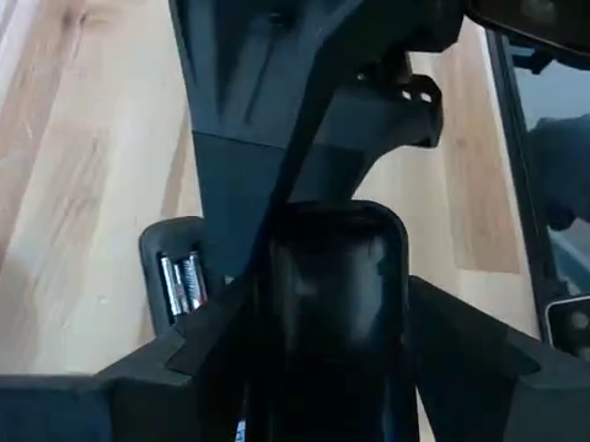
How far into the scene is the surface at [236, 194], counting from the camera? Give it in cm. 9.8 cm
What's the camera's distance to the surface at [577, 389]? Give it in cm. 4.8 cm
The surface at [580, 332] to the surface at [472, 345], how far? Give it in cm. 20.2 cm
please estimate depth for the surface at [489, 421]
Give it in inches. 2.5 in
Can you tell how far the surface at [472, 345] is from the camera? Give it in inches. 2.7 in
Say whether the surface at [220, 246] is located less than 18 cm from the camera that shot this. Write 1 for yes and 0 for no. 1
